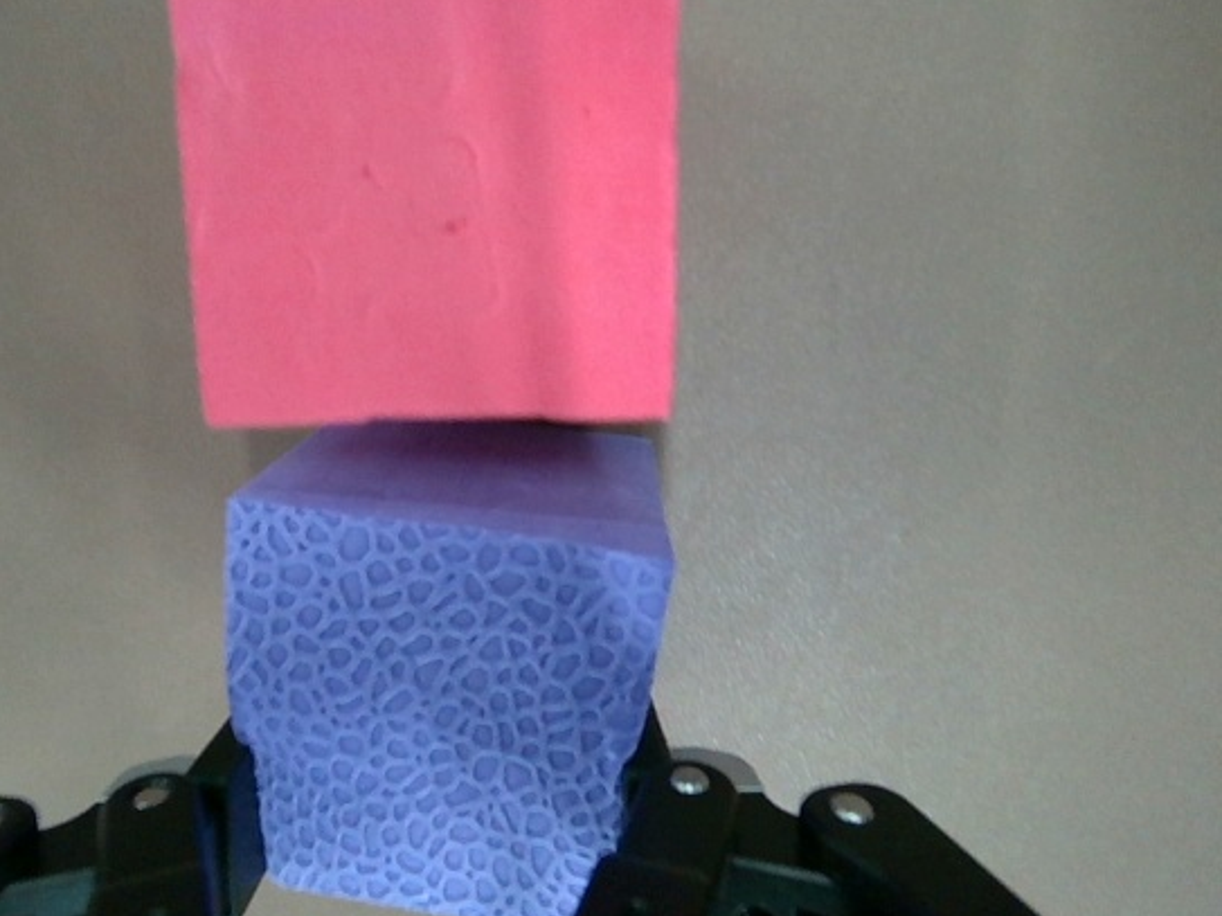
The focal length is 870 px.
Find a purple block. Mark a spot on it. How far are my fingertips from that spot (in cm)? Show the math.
Where the fingertips would meet: pixel (450, 701), depth ≈ 16.4 cm
Purple block: pixel (448, 588), depth ≈ 11.3 cm
Forward = object depth - fingertip depth = 11.3 - 16.4 = -5.1 cm
Right of the fingertips ≈ 0.3 cm
Down from the fingertips ≈ -3.3 cm
Distance = √(forward² + right² + down²) = √((-5.1)² + 0.3² + (-3.3)²) = 6.1 cm
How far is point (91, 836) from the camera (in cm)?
11.1
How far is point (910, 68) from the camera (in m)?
0.16
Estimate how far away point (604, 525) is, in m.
0.12
